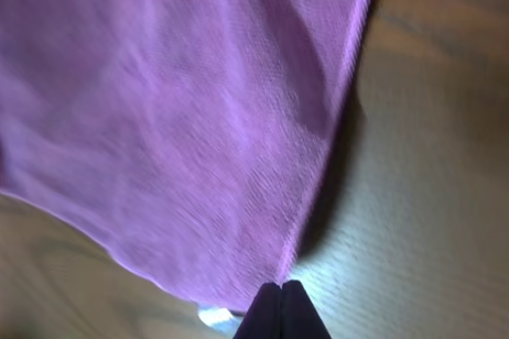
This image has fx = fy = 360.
the purple cloth at (161, 86) left/right of gripper - Left.
gripper approach distance the purple cloth at (161, 86) - 13.6 cm.
